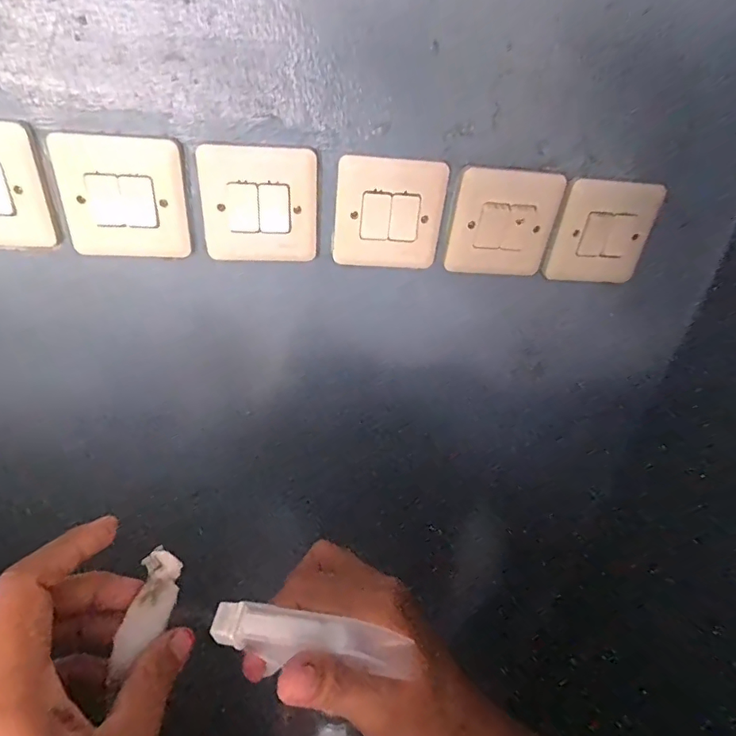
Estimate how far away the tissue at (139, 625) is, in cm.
22.1
